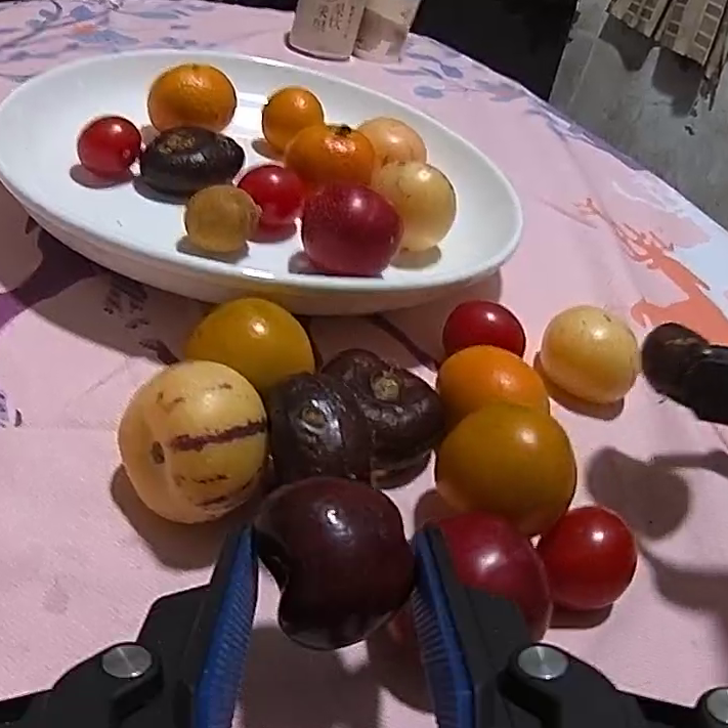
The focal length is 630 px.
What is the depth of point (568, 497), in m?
0.162
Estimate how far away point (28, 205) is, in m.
0.191
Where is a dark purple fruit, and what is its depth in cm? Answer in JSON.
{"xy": [338, 558], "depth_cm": 10.7}
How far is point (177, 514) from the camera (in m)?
0.146
